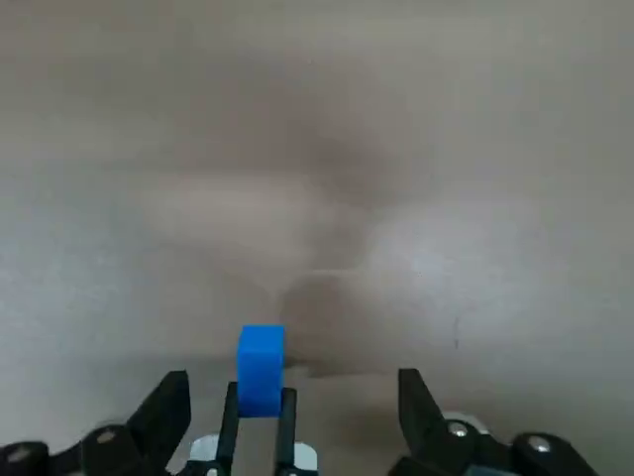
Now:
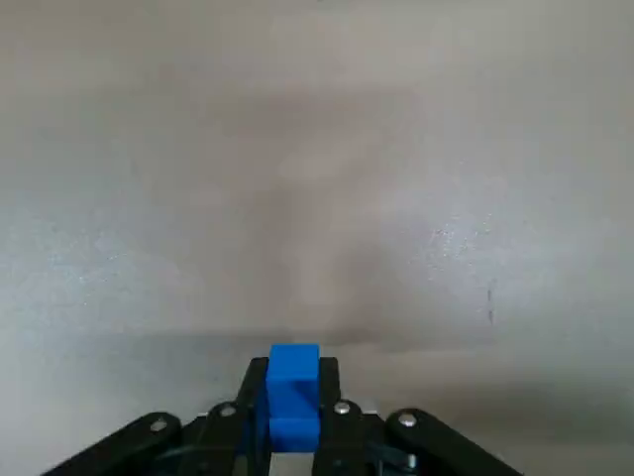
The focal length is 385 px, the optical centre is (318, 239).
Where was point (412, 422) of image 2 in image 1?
on the gripper
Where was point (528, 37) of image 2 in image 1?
[493, 102]
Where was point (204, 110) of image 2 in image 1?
[206, 146]
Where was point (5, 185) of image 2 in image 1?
[14, 202]
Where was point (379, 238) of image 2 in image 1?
[359, 268]
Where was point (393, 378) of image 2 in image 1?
[367, 399]
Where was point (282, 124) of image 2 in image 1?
[276, 162]
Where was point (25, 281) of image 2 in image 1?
[22, 292]
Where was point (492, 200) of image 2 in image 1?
[461, 239]
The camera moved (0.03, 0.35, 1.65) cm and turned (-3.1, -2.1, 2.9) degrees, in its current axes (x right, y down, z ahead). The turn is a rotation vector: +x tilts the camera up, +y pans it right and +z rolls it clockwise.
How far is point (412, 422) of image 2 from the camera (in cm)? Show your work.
In image 1: it moves with the camera, so can't triangulate
Depth by eye ≈ 9.9 cm
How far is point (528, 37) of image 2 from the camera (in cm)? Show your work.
In image 1: (493, 102)
Lens distortion: small
With the camera's turn undone = (493, 102) rotated by (3.1, 2.1, -2.9) degrees = (506, 66)
Parallax in y = 66 − 37 = 29 px
Pixels from centre = 66 − 239 = -173 px
Depth = (focal length × move down − pixels from centre × move ahead) ÷ parallax = (385 × 0.35 − (-173) × 1.65) ÷ 29 = (134.75 − (-285.45)) ÷ 29 = 420.2 ÷ 29 = 14.5 cm
